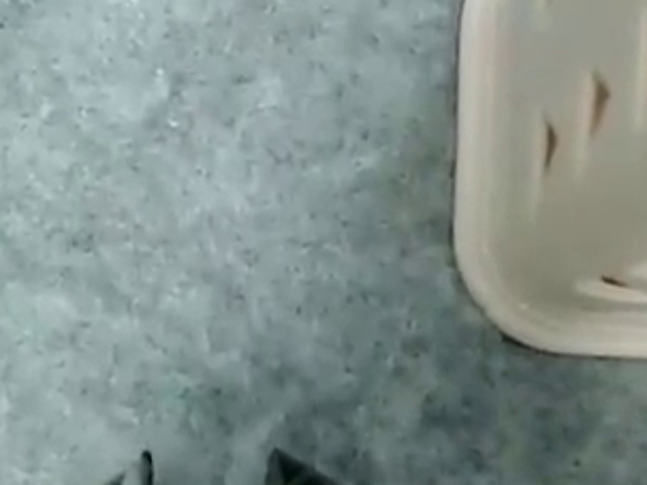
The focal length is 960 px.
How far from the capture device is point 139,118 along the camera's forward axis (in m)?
0.148

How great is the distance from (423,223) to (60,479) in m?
0.067

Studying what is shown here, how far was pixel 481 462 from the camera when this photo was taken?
0.143 m

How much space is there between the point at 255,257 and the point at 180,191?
1.5 centimetres

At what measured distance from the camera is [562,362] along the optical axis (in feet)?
0.482

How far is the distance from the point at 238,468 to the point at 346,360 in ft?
0.076

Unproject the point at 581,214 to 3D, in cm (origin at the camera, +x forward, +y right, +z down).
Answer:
(11.4, 2.9, -0.3)

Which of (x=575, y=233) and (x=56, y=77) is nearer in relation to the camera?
(x=575, y=233)

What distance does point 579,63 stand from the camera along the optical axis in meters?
0.116

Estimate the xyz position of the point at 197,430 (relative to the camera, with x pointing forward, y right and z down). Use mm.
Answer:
(140, -19, 28)

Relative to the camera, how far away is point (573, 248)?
0.119m

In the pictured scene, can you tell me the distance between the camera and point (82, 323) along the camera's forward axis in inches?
5.57

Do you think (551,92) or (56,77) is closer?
(551,92)

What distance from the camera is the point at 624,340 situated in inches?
5.67

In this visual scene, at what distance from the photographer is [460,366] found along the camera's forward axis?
14.5cm

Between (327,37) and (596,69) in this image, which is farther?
(327,37)

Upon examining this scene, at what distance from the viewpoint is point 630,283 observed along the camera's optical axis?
115mm

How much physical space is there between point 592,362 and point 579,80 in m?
0.050

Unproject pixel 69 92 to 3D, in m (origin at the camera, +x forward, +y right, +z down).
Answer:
(0.148, -0.039, -0.023)
